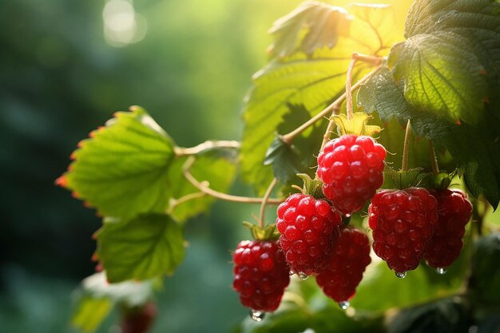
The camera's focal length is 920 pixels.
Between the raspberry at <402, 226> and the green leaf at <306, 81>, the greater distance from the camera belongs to the green leaf.
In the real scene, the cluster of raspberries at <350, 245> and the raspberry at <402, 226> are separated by 2cm, point to point.
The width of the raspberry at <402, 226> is 2cm.
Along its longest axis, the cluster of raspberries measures 6cm.
